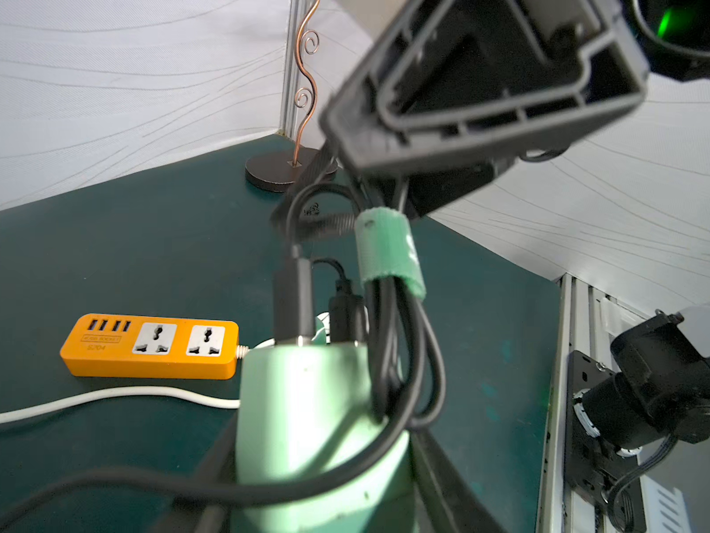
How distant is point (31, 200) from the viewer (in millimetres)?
377

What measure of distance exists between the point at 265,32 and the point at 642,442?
85.8 cm

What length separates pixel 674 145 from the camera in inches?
19.14

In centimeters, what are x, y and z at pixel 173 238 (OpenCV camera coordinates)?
(-27.3, -4.0, 41.8)

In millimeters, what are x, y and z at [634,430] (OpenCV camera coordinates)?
(285, 157, 346)

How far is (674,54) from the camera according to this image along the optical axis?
99mm

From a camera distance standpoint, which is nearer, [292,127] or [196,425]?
[196,425]

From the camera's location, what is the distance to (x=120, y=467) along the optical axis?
0.745 feet

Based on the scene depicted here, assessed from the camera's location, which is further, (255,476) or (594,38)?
(594,38)

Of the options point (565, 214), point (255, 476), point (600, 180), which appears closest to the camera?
point (255, 476)

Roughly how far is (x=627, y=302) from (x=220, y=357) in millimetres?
716

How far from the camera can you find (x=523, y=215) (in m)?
0.622

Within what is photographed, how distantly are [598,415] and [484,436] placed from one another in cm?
13.1

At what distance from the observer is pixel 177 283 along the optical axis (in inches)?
14.50

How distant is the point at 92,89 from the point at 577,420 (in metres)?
0.761

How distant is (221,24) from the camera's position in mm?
519

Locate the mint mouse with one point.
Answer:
[307, 415]

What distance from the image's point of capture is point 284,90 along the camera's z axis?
0.749 meters
